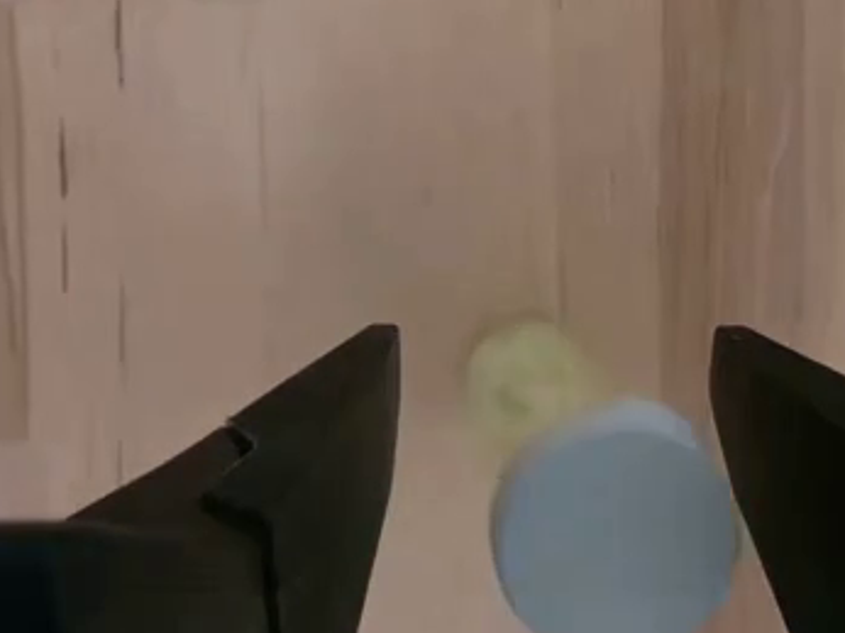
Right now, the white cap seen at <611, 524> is 1.3 in from the gripper tips.
